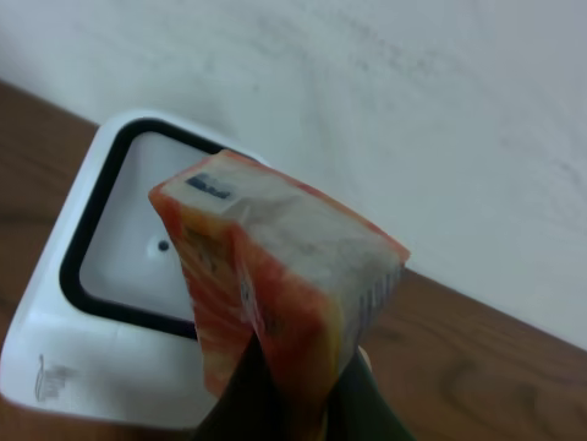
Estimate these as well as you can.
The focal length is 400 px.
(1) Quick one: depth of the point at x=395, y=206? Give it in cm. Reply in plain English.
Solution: Relative to the camera, the point at x=395, y=206 sits at a depth of 27.6 cm.
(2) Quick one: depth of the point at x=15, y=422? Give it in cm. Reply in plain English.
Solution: Relative to the camera, the point at x=15, y=422 sits at a depth of 17.2 cm.
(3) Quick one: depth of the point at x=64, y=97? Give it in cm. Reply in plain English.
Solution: Relative to the camera, the point at x=64, y=97 sits at a depth of 22.7 cm.
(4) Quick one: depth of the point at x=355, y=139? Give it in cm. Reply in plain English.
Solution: Relative to the camera, the point at x=355, y=139 sits at a depth of 23.5 cm.
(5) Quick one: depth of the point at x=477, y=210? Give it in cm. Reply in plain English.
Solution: Relative to the camera, the point at x=477, y=210 sits at a depth of 27.1 cm.
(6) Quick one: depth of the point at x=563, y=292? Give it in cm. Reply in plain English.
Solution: Relative to the camera, the point at x=563, y=292 sits at a depth of 33.9 cm.
